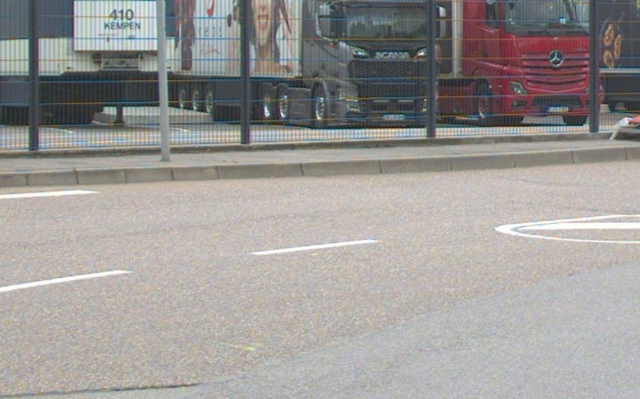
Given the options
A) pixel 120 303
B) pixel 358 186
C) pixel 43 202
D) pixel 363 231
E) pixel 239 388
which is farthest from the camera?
pixel 358 186

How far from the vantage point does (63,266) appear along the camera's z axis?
1687 cm

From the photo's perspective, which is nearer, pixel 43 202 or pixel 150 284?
pixel 150 284

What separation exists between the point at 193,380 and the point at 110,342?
1204 millimetres

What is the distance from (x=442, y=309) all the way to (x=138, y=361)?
282 cm

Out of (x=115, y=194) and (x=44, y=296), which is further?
(x=115, y=194)

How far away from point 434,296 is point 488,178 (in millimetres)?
9880

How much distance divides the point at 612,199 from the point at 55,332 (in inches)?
418

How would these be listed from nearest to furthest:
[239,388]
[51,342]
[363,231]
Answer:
[239,388], [51,342], [363,231]

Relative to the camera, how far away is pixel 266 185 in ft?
78.4

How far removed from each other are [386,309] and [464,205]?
7597 millimetres

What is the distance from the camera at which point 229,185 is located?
937 inches

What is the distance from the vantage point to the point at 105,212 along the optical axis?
2104cm

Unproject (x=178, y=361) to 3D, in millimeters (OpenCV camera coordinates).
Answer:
(-648, 739, 12826)

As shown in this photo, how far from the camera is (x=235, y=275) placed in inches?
658

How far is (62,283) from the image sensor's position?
15.8m

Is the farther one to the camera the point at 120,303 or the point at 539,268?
the point at 539,268

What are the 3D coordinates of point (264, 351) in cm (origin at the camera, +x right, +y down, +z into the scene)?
(-26, 72, 1325)

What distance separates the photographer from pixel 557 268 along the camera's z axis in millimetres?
17762

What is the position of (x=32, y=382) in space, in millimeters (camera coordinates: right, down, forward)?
(-1223, 774, 11972)

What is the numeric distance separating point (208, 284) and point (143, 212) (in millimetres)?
5001

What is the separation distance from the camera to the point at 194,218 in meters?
20.4

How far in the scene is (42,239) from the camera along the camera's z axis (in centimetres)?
1862
